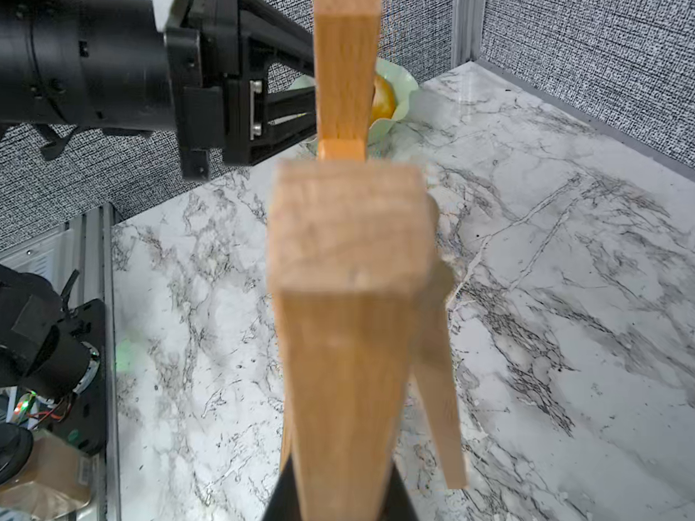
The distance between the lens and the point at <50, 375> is 15.3 inches.
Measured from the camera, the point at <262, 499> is 13.0 inches away.
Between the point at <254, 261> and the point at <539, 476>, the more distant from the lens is the point at <254, 261>.
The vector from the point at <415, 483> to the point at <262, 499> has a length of 5.3 inches.
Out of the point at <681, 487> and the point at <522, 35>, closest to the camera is the point at <681, 487>.
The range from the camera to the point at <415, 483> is 12.5 inches.
